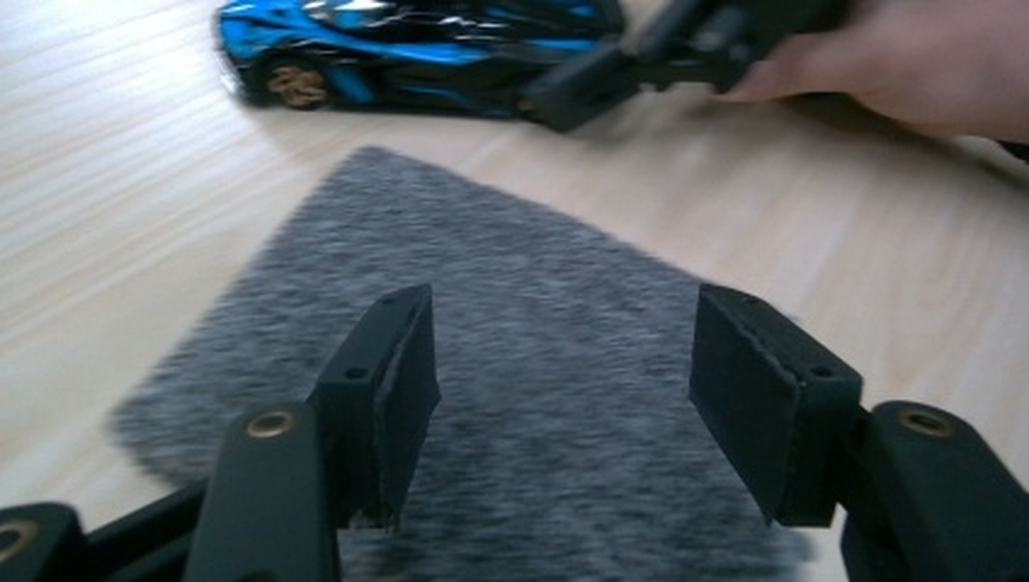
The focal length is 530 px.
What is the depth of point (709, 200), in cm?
19.9
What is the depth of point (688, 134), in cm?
21.8
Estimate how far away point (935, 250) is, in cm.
20.4
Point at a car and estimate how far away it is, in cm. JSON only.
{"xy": [408, 54], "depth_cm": 18.0}
